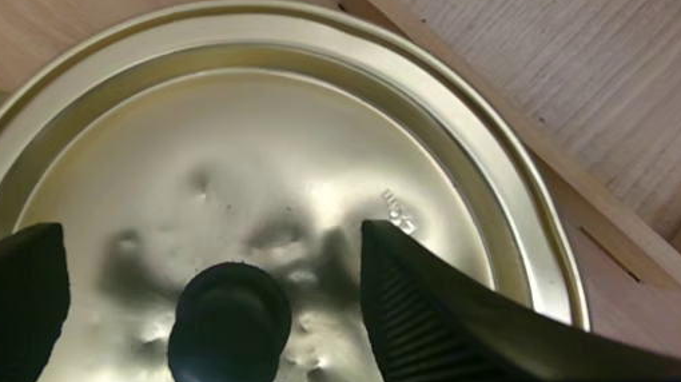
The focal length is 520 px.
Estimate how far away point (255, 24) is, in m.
0.140
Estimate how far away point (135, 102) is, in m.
0.143
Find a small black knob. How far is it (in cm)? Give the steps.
Location: (229, 334)
Edge pixels: (176, 319), (281, 354)
Size in the image = √((281 - 176)² + (354 - 319)²) = 111 px
Physical size ≈ 2.3 cm
Distance from the camera = focal length × physical size / size in the image = 520 × 2.3 / 111 = 10.8 cm
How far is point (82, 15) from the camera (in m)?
0.222
